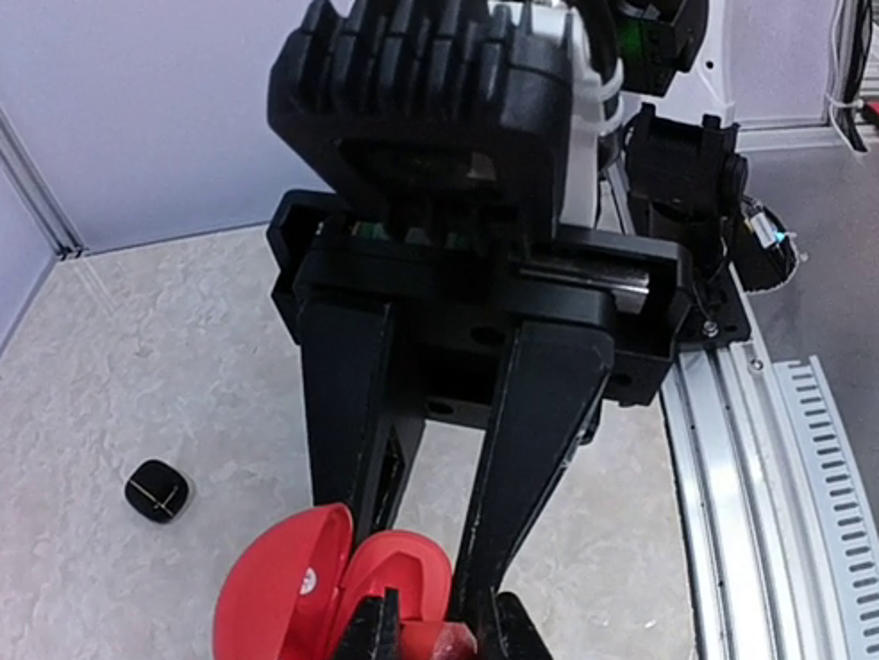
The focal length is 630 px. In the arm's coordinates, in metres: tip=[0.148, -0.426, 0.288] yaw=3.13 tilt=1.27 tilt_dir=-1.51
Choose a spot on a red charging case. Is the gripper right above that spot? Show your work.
Red charging case: at (293, 589)
Where the gripper would land: (442, 624)
Offset right in the picture ≈ -0.024 m
Offset up in the picture ≈ 0.005 m
Picture right, in the arm's axes = (cos(yaw), sin(yaw)) = (cos(3.13), sin(3.13)) = (-1.000, 0.012)
Picture up, in the arm's axes = (-sin(yaw), cos(yaw)) = (-0.012, -1.000)
Move = offset right · picture right + offset up · picture up = -0.024 · (-1.000, 0.012) + 0.005 · (-0.012, -1.000) = (0.024, -0.005) m
Goal = tip + move = (0.148, -0.426) + (0.024, -0.005) = (0.172, -0.431) m
Distance to move = √(0.024² + (-0.005)²) = 0.025 m
Lined up (within 0.02 m)? 0.025 ≥ 0.02, so no
